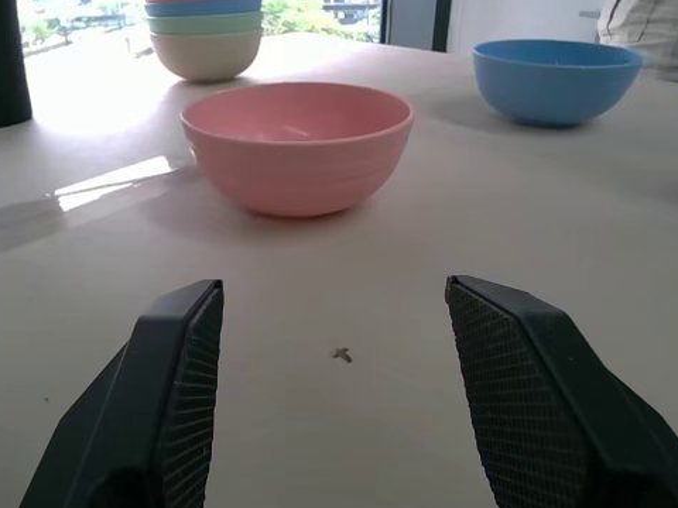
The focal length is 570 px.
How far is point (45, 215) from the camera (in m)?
0.34
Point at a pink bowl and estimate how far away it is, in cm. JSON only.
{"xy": [346, 146], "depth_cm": 26.5}
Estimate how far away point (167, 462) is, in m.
0.06
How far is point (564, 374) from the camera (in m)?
0.07
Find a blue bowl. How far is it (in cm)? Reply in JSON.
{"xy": [221, 4], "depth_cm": 56.3}
